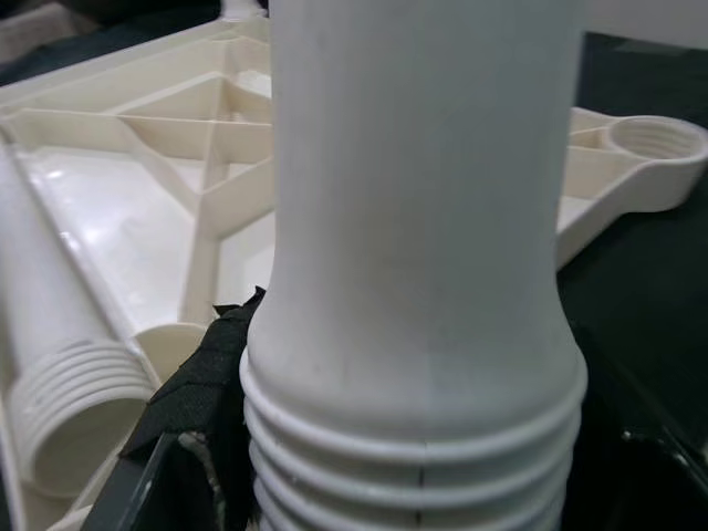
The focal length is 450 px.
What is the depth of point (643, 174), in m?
0.25
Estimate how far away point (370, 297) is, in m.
0.05
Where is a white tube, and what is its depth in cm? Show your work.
Pixel: (414, 370)
Edge pixels: (274, 265), (553, 265)
Span in the image = 553 - 274 = 279 px
Actual span ~ 3.7 cm
Distance = focal length * actual span / span in the image = 450 * 3.7 / 279 = 6.0 cm
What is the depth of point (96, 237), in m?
0.29
